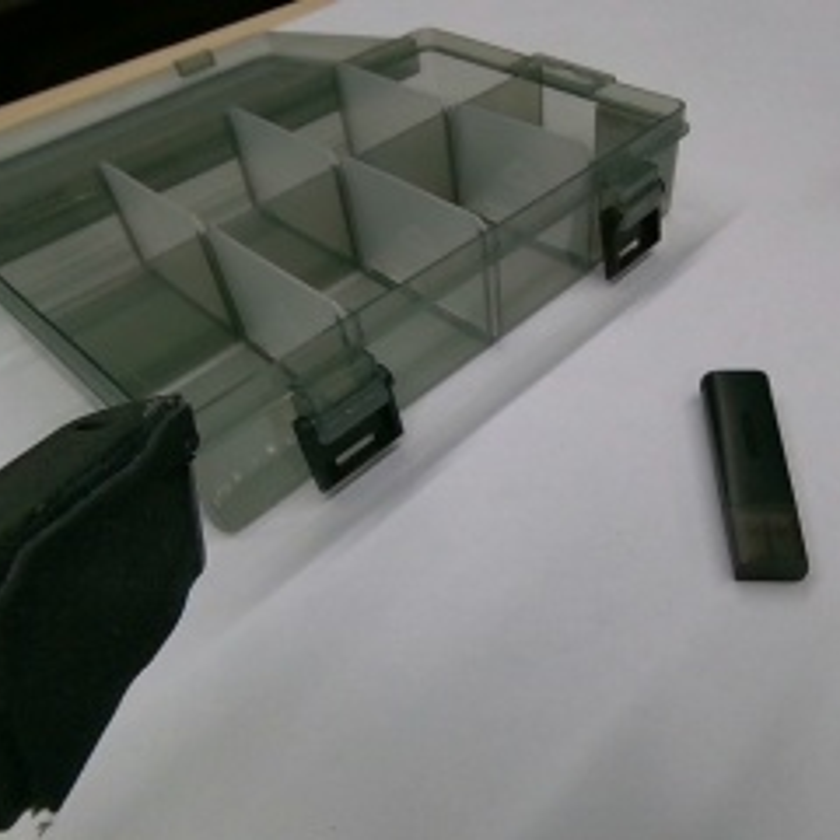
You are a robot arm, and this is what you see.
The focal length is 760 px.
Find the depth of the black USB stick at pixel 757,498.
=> About 17.9 centimetres.
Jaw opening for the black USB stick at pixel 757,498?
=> About 1.6 centimetres.
